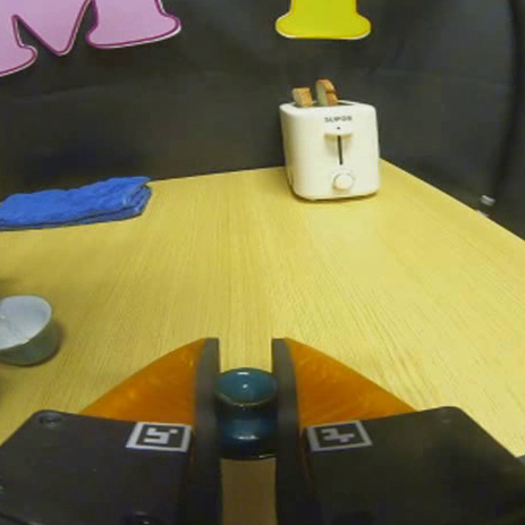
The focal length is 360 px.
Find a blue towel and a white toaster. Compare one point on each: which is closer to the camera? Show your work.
Blue towel: pixel (112, 199), depth ≈ 57.2 cm
White toaster: pixel (329, 133), depth ≈ 47.6 cm
Depths: 47.6 < 57.2
Closer: white toaster
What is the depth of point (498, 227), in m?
0.385
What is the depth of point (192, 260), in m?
0.408
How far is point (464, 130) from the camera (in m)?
0.638
